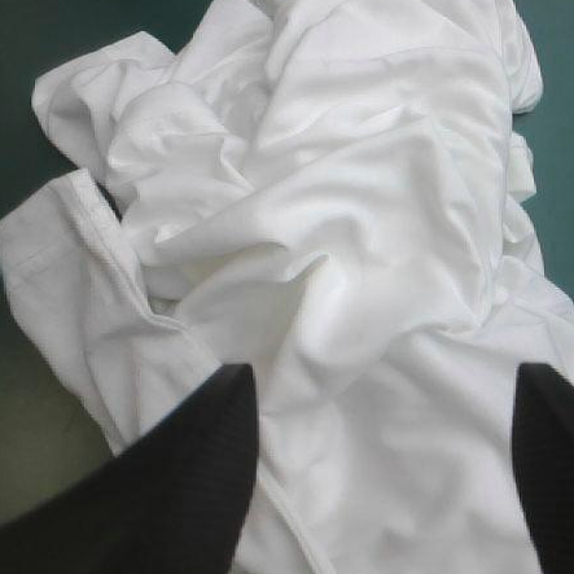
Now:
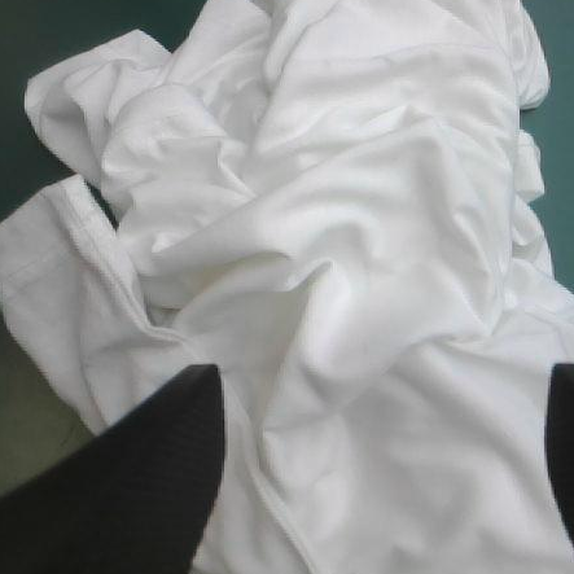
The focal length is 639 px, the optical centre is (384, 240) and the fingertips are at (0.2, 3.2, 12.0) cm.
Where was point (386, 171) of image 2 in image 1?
[382, 167]
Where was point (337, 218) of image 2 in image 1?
[334, 212]
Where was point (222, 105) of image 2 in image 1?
[224, 104]
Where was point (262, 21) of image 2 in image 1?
[264, 24]
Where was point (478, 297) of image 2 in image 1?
[469, 289]
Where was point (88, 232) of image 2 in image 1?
[94, 223]
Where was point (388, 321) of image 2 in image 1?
[382, 312]
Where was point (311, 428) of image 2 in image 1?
[307, 414]
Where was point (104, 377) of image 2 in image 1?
[106, 365]
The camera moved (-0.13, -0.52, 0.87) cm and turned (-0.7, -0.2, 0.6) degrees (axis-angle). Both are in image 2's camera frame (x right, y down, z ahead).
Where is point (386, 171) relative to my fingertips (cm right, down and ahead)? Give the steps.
Same point in image 1: (382, 167)
Lens distortion: small
Corrected for the turn = (382, 167) rotated by (0.7, 0.2, -0.6) degrees = (383, 159)
Shift in y = 159 - 171 = -12 px
Pixels from centre = 159 - 240 = -81 px
Depth = (focal length × move down - pixels from centre × move ahead) / shift = (639 × (-0.52) - (-81) × 0.87) / (-12) = (-332.28 - (-70.47)) / (-12) = -261.81 / (-12) = 21.8 cm
Right of the camera = (x - centre x) × depth / focal length = (386 - 384) × 21.8 / 639 = 0.1 cm
Down from the camera = (y - centre y) × depth / focal length = (171 - 240) × 21.8 / 639 = -2.4 cm
Offset = (right, down, depth) - fingertips = (0.1, -2.4, 21.8) - (0.2, 3.2, 12.0) = (-0.1, -5.6, 9.8) cm
Would the fingertips close on that exact spot? no
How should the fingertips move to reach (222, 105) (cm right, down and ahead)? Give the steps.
Same point in image 1: (224, 104)
Lens distortion: small
Corrected for the turn = (224, 104) rotated by (0.7, 0.2, -0.6) degrees = (224, 98)
Shift in y = 98 - 105 = -7 px, too small to triangulate
Estimated depth ≈ 25.3 cm
Right of the camera = (x - centre x) × depth / focal length = (222 - 384) × 25.3 / 639 = -6.4 cm
Down from the camera = (y - centre y) × depth / focal length = (105 - 240) × 25.3 / 639 = -5.3 cm
Offset = (right, down, depth) - fingertips = (-6.4, -5.3, 25.3) - (0.2, 3.2, 12.0) = (-6.6, -8.5, 13.3) cm
Would the fingertips close on that exact spot? no
